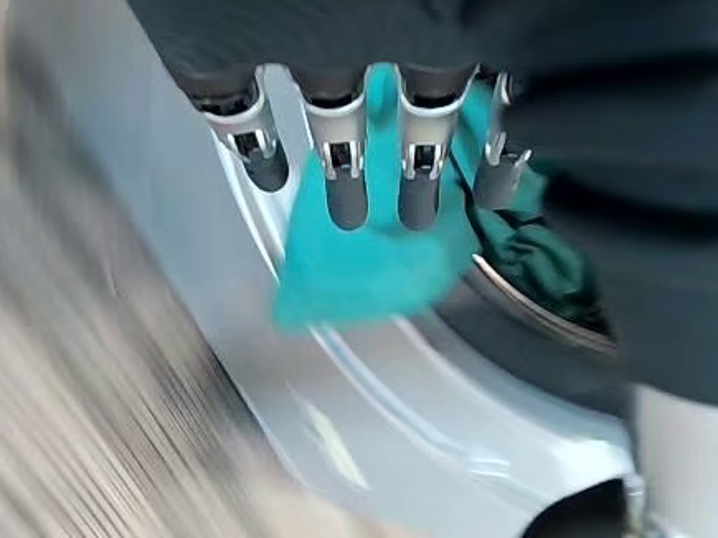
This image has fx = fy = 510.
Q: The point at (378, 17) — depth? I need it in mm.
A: 65 millimetres
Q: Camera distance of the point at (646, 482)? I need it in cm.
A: 9.1 centimetres
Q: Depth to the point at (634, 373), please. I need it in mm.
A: 79 millimetres
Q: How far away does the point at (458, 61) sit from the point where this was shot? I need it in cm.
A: 6.8 centimetres
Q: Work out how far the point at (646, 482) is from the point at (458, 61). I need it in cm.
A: 8.2 centimetres
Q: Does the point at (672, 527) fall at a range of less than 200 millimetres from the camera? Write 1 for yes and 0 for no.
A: 1
